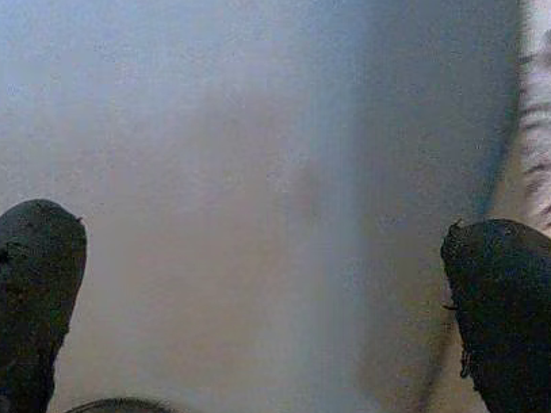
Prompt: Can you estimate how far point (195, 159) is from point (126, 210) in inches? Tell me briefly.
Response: Best guess: 3.2in.

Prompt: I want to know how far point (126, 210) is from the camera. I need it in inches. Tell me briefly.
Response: 17.1in from the camera.

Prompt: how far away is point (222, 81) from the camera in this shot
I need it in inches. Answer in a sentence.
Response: Its depth is about 13.9in.

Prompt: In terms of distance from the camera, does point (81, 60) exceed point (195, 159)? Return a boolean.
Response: False

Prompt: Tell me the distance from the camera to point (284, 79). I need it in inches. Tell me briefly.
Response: Roughly 13.9in.

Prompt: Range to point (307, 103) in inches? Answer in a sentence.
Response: Point (307, 103) sits about 14.4in away.

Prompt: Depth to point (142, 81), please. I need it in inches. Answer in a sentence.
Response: Point (142, 81) sits about 13.8in away.

